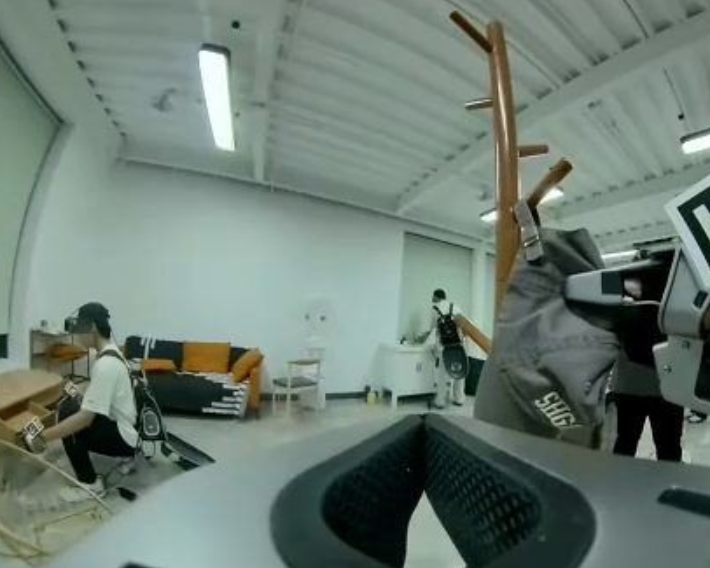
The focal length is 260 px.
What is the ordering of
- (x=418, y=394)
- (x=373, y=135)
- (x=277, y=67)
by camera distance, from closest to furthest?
(x=277, y=67)
(x=373, y=135)
(x=418, y=394)

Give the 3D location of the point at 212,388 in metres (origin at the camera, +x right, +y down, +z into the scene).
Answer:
(-1.868, 1.304, 3.232)

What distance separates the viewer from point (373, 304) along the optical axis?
4.699 metres

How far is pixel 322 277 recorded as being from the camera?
4433 mm

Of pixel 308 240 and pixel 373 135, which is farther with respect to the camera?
pixel 308 240

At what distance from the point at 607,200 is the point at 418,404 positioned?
463.1 centimetres

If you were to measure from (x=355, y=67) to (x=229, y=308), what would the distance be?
3.510 m

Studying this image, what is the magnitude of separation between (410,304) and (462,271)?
5.050 feet

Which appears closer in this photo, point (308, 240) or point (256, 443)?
point (256, 443)

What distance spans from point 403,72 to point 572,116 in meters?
1.739

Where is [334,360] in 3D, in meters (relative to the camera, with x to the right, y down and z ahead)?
(-0.363, 1.290, 4.439)

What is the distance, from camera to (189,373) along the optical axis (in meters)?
3.390

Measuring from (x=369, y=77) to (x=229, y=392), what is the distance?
3.871 meters

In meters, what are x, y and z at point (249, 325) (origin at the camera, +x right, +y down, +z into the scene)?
(-1.624, 0.625, 4.062)

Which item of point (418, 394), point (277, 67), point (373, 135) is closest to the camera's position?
point (277, 67)

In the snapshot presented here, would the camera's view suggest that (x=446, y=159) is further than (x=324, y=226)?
No

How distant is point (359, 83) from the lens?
2254 millimetres

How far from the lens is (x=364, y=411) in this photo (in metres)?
3.923

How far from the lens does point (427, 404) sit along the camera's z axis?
424.2cm

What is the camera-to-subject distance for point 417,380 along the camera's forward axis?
171.43 inches

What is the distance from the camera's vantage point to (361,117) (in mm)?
2755

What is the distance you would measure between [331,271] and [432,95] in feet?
9.920

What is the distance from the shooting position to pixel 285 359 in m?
4.203
